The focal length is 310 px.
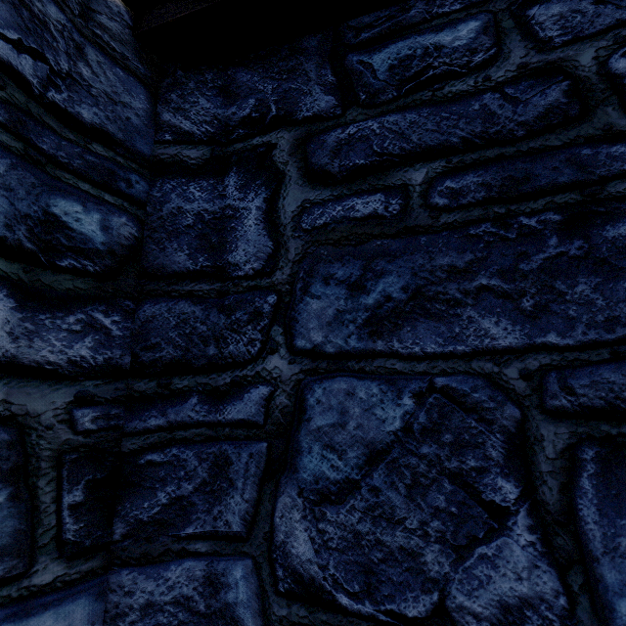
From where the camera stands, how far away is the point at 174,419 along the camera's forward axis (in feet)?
3.59

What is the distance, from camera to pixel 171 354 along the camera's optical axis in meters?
1.15

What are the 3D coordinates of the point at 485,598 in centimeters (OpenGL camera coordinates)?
(44, -73, -80)

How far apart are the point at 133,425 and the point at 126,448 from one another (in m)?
0.07

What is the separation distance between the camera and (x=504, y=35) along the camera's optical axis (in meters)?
1.20

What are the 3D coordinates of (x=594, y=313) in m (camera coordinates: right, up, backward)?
(0.81, 0.00, -0.90)

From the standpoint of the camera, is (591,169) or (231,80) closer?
(591,169)

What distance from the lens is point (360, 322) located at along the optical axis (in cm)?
107

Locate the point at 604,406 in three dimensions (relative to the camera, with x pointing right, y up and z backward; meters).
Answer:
(0.78, -0.25, -0.84)

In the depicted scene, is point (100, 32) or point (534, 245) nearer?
point (534, 245)

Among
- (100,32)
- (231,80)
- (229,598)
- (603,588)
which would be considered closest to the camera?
(603,588)

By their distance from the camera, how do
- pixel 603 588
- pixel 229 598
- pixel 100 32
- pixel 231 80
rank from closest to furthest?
1. pixel 603 588
2. pixel 229 598
3. pixel 100 32
4. pixel 231 80

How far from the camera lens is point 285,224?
124 centimetres

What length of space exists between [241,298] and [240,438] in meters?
0.50

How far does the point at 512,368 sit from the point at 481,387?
0.10 m

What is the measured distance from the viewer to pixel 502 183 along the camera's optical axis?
3.47ft

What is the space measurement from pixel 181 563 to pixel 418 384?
3.06 feet

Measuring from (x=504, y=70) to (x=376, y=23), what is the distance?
2.00ft

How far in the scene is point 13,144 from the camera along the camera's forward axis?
94 cm

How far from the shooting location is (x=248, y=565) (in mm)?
966

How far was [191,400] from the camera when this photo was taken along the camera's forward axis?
112 cm

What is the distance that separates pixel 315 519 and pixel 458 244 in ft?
3.24

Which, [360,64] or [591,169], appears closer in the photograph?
[591,169]
